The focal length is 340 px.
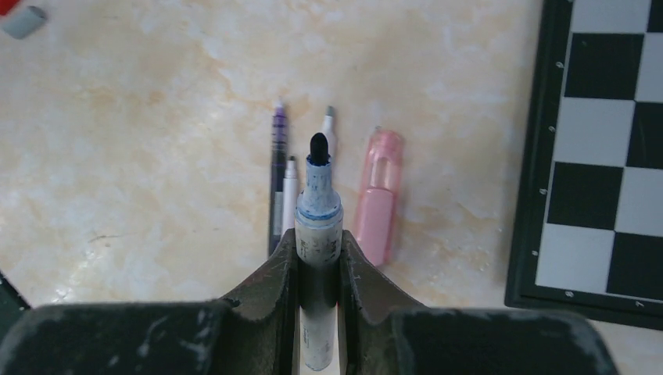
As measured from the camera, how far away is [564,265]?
0.19m

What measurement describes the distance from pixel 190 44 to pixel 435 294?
249mm

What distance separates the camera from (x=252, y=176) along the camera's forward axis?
0.798ft

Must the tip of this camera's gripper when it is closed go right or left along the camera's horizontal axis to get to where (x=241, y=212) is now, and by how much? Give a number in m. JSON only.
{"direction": "left", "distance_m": 0.062}

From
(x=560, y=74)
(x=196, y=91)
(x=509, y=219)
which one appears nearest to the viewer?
(x=560, y=74)

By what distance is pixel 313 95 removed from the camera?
0.764ft

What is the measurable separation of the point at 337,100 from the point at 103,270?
0.752ft

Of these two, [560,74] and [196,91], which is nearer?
[560,74]

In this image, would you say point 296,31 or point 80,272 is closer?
point 296,31

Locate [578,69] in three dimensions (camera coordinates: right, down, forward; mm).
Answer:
(136, -66, 185)

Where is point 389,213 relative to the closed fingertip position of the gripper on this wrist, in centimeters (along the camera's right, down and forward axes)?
(4.2, -0.5, 7.1)

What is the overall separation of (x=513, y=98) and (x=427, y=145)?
0.06 m

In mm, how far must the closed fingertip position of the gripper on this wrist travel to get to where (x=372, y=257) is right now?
85

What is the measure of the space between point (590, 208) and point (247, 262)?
21.9cm

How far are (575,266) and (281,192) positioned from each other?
183 millimetres

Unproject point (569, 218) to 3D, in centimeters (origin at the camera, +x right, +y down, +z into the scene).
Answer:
(13.4, 1.6, 18.9)

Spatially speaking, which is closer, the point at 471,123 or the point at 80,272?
the point at 471,123

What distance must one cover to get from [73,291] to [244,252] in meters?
0.16

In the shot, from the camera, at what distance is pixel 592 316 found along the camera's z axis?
187mm

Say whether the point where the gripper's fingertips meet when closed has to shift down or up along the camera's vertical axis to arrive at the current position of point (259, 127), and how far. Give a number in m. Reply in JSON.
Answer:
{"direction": "up", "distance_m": 0.065}

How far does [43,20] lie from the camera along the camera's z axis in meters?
0.27

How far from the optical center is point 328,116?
0.23 meters

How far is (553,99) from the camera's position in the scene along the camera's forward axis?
188 millimetres

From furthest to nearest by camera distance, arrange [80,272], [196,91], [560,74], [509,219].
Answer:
[80,272] → [196,91] → [509,219] → [560,74]

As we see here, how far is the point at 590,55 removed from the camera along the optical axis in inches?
7.23

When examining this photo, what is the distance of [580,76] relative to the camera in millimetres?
185

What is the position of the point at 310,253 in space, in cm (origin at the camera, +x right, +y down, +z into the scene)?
(-0.7, 2.0, 10.8)
